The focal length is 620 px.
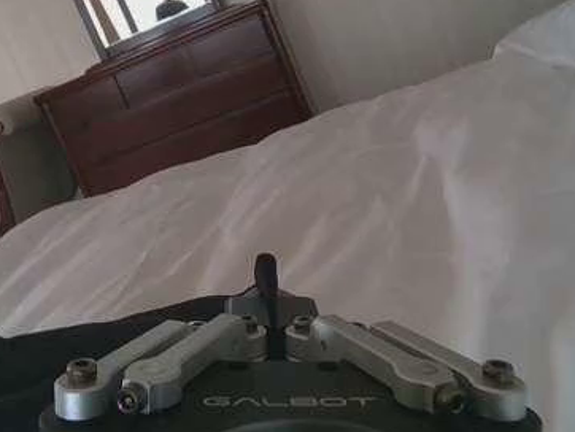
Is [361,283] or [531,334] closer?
[531,334]

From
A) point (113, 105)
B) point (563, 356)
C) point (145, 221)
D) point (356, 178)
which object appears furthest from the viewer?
point (113, 105)

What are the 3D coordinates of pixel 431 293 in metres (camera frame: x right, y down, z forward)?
(0.108, 0.058, 0.489)

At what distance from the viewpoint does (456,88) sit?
104.4cm

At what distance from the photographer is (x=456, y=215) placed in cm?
58.9

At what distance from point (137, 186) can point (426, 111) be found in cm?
56.9

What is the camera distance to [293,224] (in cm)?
72.8

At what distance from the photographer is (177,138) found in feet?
9.164

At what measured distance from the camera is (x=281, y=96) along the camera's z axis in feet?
8.878

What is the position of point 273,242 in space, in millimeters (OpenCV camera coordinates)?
(-16, 28, 705)

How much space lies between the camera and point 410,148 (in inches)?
32.76

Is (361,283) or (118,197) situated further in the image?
(118,197)

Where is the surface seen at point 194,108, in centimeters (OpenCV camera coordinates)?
(-41.8, -48.3, 274.3)

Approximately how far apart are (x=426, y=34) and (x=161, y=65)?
1329 millimetres

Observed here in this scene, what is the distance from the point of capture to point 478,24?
3.053m

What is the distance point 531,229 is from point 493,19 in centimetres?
283.6

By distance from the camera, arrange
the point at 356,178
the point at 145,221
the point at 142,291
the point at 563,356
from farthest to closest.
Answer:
the point at 145,221 → the point at 356,178 → the point at 142,291 → the point at 563,356

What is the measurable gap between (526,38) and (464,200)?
646mm

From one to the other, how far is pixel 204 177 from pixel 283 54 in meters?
1.670

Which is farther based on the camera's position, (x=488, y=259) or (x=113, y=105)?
(x=113, y=105)

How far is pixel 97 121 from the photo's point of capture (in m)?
2.788

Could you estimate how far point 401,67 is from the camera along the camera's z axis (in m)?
3.139

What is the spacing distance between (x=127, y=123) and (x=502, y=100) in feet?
7.274
